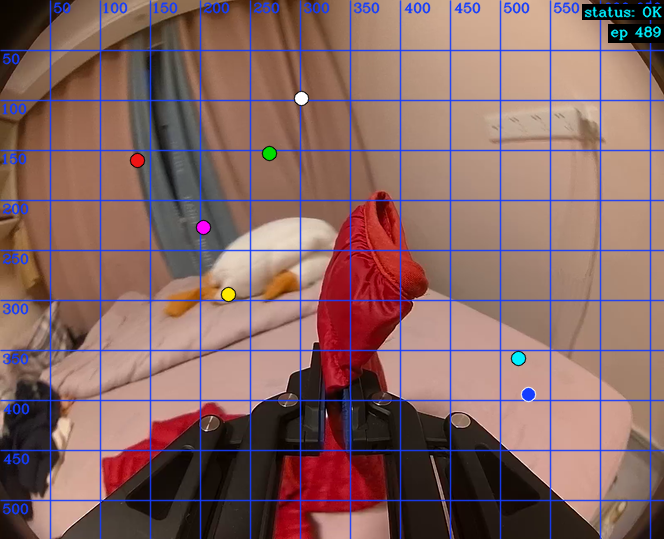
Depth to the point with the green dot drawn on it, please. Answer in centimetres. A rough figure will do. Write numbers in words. One hundred twenty-four centimetres.
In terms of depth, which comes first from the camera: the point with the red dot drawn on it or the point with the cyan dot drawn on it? The point with the cyan dot drawn on it.
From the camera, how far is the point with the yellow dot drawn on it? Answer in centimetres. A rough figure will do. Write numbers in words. Eighty-four centimetres.
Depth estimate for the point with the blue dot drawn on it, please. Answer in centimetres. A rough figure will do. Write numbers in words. Twenty-nine centimetres.
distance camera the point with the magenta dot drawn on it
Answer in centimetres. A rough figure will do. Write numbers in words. One hundred twenty-five centimetres.
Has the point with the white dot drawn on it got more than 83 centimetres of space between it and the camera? Yes.
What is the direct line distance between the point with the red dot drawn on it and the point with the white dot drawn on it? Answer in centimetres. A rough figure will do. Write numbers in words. Ninety-nine centimetres.
